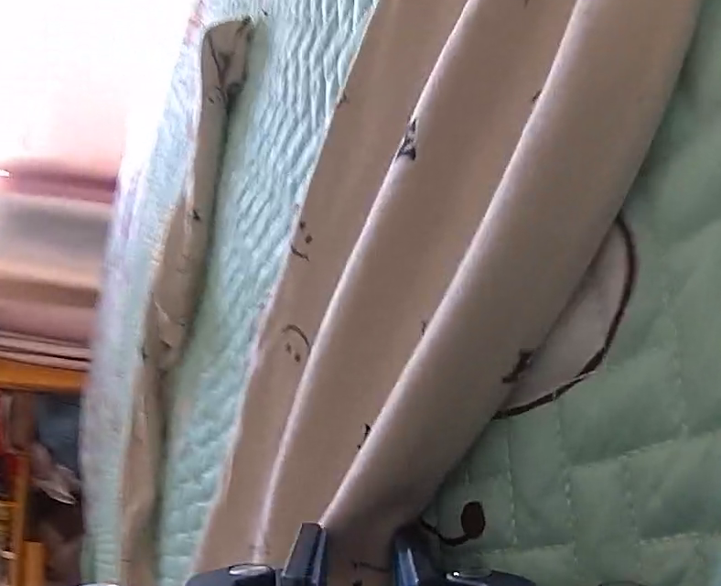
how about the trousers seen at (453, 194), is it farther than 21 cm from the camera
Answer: no
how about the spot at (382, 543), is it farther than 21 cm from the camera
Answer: no
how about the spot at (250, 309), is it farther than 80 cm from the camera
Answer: no
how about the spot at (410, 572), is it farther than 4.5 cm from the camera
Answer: yes
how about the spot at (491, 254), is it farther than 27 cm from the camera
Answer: no
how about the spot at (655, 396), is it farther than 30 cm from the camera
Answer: no
